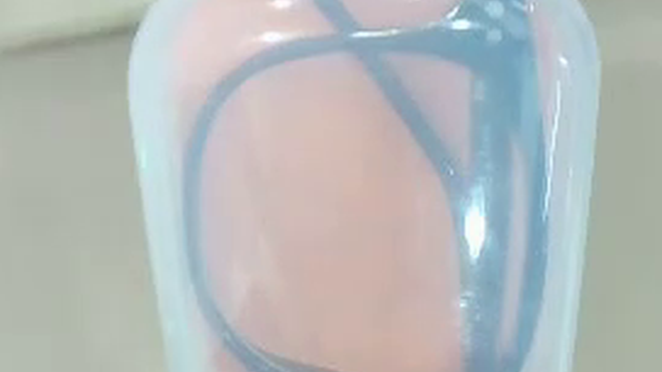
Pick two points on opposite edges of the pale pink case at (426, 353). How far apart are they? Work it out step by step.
Physical size ≈ 5.6 cm
Endpoints: (169, 353), (570, 353)
Size in pixels = 570 − 169 = 401 px
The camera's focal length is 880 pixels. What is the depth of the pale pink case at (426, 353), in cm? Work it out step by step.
Distance = focal length × physical size / size in pixels = 880 × 5.6 / 401 = 12.3 cm
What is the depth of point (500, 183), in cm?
11.1
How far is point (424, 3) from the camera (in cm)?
10.5
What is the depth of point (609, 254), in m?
0.371
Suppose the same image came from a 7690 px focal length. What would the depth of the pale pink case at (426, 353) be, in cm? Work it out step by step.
Distance = focal length × physical size / size in pixels = 7690 × 5.6 / 401 = 107.4 cm
